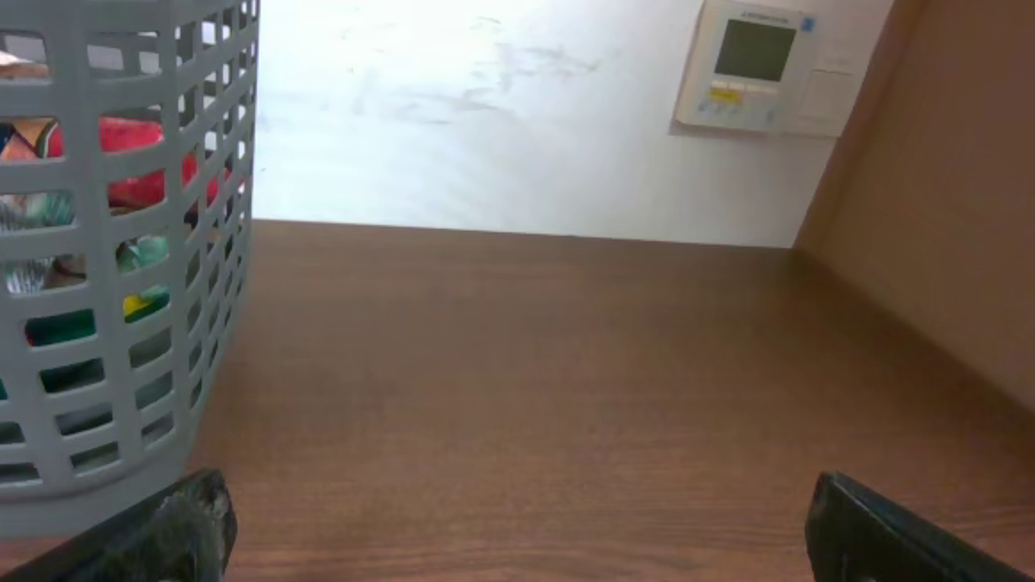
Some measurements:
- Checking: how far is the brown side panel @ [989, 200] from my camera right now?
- ~54.0 centimeters.
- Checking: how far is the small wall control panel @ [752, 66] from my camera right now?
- ~62.0 centimeters.
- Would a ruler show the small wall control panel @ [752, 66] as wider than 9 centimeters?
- Yes.
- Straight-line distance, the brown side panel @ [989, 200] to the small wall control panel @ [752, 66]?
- ~26.0 centimeters.
